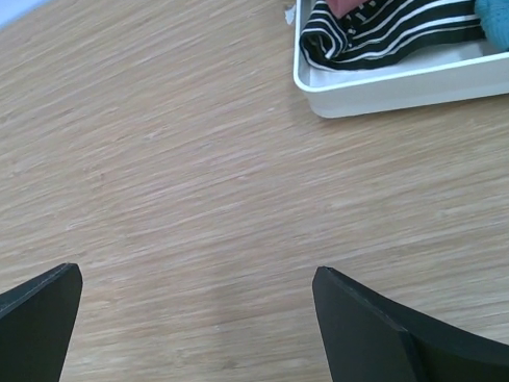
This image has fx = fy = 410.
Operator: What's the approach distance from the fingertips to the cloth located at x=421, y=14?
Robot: approx. 15.2 centimetres
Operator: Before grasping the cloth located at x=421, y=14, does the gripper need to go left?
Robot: no
